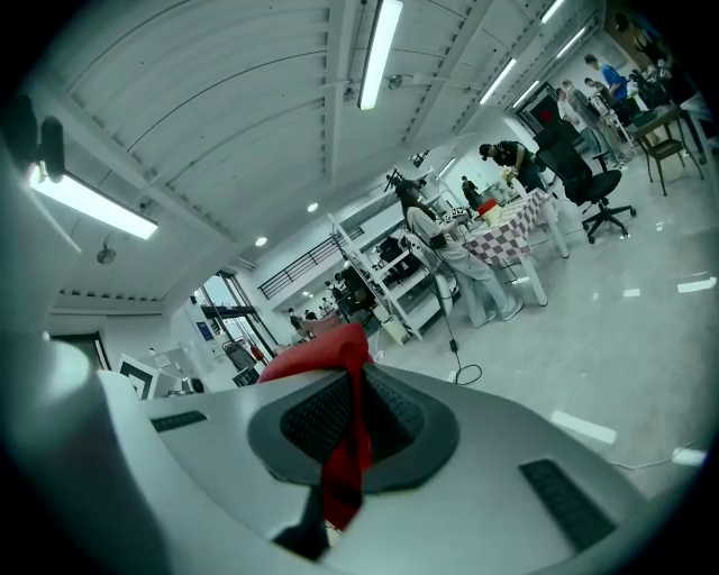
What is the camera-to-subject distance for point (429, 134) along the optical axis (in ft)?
9.164

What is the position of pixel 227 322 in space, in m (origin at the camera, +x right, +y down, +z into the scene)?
(-3.882, 1.114, 4.137)

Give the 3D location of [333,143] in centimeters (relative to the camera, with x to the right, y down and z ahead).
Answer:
(-35.3, -180.7, 177.8)

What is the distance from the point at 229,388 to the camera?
6.700 ft

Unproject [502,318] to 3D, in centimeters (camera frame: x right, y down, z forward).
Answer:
(130.9, 31.1, 128.2)

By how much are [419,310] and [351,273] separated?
5.445 feet

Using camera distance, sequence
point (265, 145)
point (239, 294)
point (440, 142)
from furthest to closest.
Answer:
point (239, 294) → point (440, 142) → point (265, 145)

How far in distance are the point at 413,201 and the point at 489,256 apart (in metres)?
0.801

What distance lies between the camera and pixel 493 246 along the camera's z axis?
3.722 ft

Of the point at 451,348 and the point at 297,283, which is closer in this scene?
the point at 451,348

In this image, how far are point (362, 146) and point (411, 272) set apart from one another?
92.60 inches

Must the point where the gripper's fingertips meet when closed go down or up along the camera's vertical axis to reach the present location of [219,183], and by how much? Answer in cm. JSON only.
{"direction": "up", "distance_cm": 118.6}

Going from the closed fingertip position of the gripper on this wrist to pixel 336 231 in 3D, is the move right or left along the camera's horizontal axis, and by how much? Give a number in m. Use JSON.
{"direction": "left", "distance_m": 0.361}

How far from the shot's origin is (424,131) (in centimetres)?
263.4

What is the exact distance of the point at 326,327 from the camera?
3138 mm

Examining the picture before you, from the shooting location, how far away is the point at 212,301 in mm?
4069

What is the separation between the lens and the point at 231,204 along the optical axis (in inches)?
70.89

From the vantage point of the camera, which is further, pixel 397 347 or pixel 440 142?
pixel 440 142

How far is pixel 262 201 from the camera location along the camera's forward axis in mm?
2161

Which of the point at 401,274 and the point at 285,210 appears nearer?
the point at 285,210

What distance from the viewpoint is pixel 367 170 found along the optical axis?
2764 mm

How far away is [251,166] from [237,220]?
2.968ft

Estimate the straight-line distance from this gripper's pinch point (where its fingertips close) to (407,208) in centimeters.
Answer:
148.0

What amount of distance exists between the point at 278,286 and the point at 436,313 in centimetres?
467.4

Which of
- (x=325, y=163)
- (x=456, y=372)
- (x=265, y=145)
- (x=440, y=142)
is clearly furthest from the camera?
(x=440, y=142)

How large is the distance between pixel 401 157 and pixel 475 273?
9.667 feet

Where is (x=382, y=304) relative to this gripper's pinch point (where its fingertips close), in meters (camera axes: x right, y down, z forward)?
(0.329, 0.247, 2.377)
